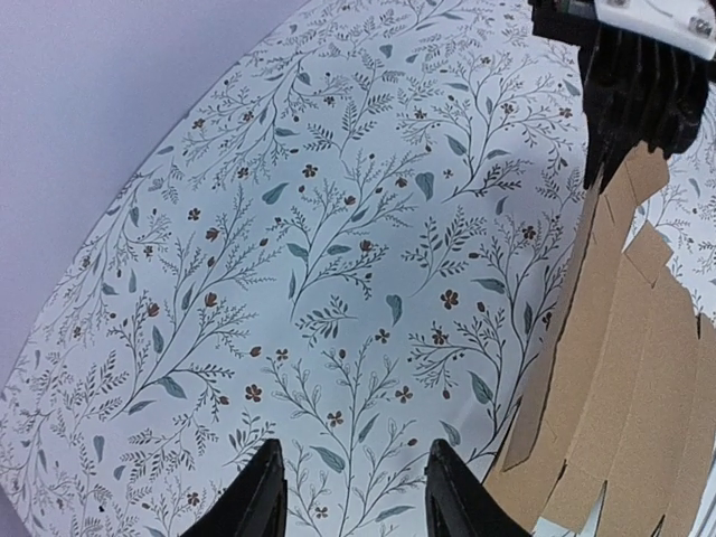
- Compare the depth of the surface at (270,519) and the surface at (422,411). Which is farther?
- the surface at (422,411)
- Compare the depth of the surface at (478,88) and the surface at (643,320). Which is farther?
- the surface at (478,88)
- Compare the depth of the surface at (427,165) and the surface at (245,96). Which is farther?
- the surface at (245,96)
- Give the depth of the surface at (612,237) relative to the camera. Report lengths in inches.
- 9.7 inches
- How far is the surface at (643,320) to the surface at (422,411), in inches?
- 8.0 inches
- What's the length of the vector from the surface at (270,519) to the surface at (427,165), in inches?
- 14.3 inches
